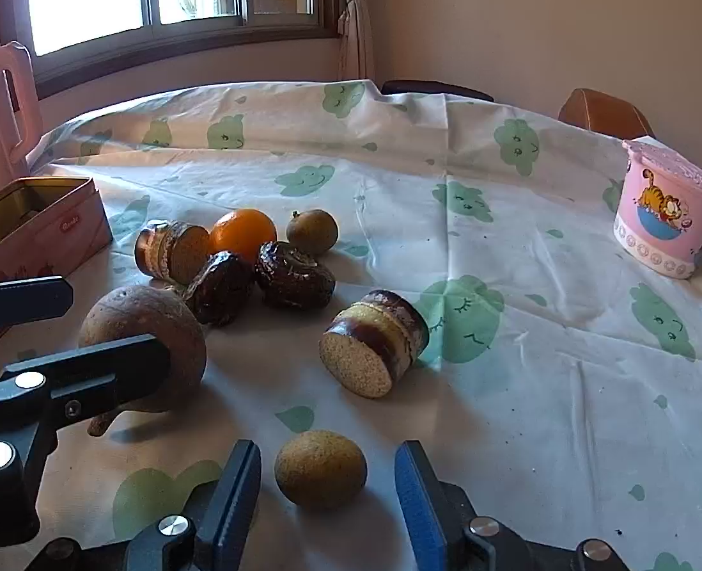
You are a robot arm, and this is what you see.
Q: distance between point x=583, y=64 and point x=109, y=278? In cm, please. 243.7 centimeters.
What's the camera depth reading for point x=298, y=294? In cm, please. 16.7 centimeters.
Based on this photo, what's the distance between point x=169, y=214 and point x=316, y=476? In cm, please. 22.2 centimeters.
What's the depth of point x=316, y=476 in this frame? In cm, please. 9.8 centimeters.
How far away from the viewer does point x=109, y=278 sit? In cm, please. 20.2 centimeters.
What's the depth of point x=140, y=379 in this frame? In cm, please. 10.1 centimeters.
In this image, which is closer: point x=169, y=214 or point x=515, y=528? Point x=515, y=528.
